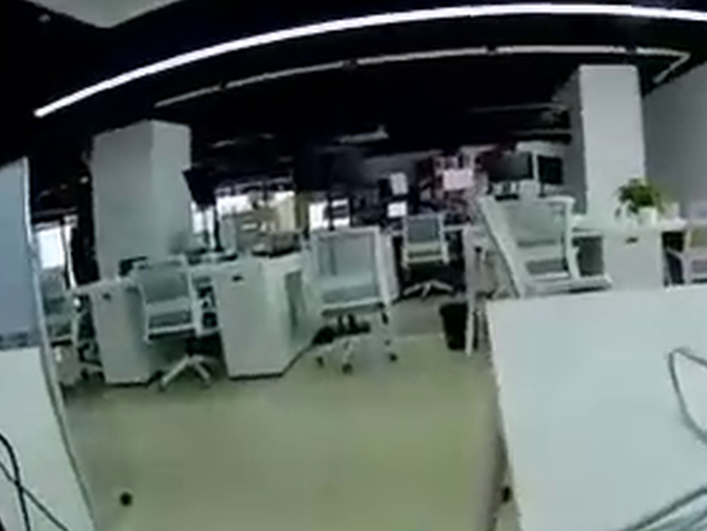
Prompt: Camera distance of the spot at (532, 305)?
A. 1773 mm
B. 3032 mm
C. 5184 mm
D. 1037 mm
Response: D

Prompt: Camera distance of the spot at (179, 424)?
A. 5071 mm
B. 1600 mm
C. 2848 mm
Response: C

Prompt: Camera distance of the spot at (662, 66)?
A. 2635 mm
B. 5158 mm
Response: B

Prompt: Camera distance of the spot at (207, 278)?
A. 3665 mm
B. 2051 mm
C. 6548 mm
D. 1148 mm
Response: A

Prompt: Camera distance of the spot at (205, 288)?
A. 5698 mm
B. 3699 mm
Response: B

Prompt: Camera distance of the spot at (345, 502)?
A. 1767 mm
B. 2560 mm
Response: A

